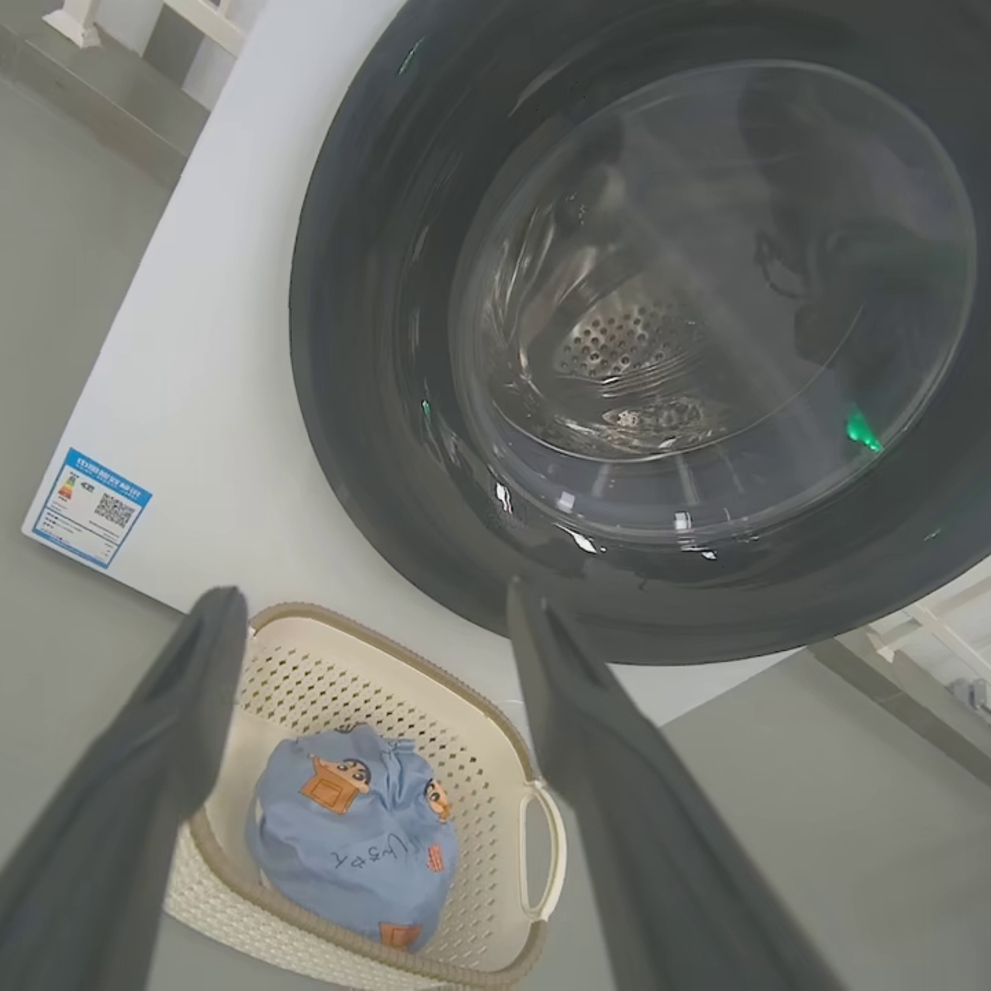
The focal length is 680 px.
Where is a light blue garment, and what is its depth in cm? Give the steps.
Pixel: (350, 834)
Endpoints: (256, 793), (456, 862)
Apparent size = sqrt((456 - 256)^2 + (862 - 793)^2) = 212 px
True size: about 15.9 cm
Distance from the camera = focal length * true size / apparent size = 680 * 15.9 / 212 = 51.0 cm
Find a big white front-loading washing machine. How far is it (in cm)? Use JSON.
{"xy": [662, 304], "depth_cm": 42.5}
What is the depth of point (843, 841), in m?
1.158
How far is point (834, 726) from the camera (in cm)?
146.2
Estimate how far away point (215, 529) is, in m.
0.529
